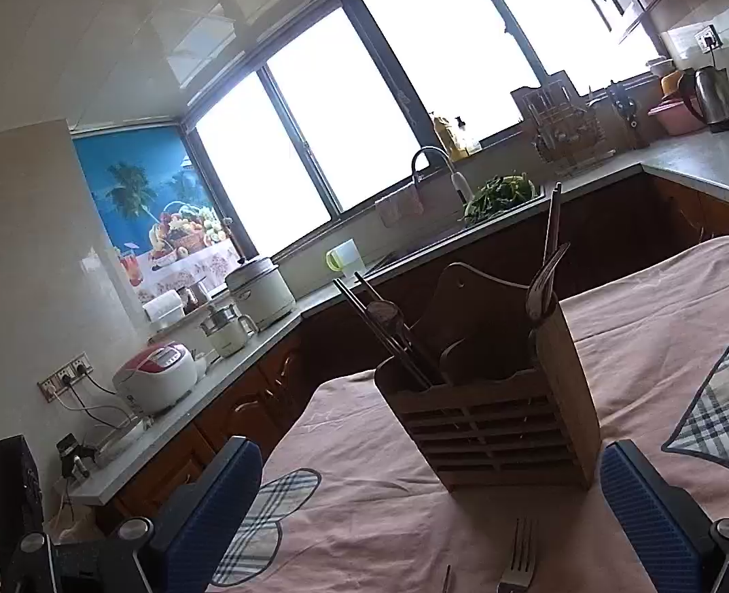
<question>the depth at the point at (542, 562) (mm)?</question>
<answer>222 millimetres</answer>
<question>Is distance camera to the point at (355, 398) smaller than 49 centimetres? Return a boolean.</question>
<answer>False</answer>
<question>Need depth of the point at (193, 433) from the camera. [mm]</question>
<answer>1146 millimetres</answer>
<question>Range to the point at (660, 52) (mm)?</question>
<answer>1368 millimetres</answer>
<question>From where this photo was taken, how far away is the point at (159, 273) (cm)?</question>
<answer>203.9 centimetres</answer>
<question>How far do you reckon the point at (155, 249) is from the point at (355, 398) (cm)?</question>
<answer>182.6 centimetres</answer>
